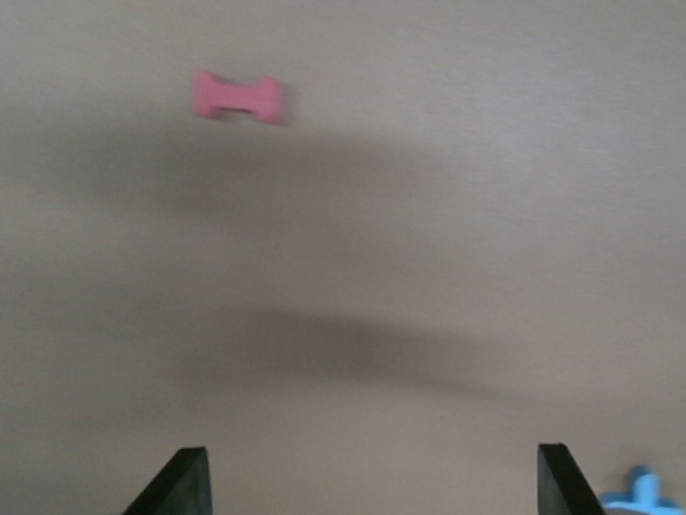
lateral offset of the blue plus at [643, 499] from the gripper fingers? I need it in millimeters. 121 millimeters right.
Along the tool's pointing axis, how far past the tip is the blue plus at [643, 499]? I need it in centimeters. 8.9 centimeters.
